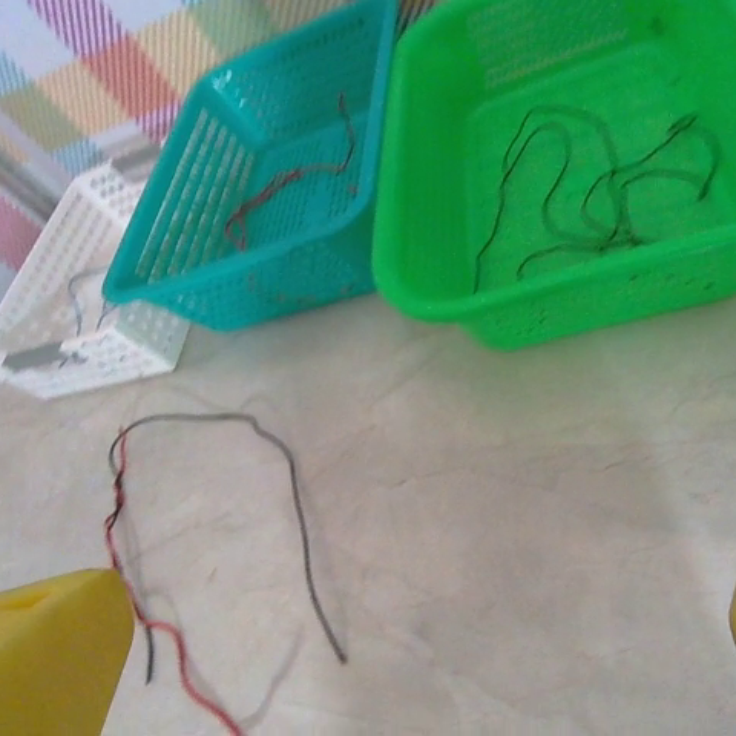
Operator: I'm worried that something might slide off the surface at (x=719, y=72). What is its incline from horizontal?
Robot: 80 degrees
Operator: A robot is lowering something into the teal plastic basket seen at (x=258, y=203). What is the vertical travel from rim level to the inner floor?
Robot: 4 in
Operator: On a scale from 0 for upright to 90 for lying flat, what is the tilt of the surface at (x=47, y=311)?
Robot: 4 degrees
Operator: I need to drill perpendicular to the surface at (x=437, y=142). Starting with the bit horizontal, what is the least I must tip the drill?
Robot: 13 degrees
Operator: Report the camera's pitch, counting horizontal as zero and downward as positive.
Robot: 46 degrees
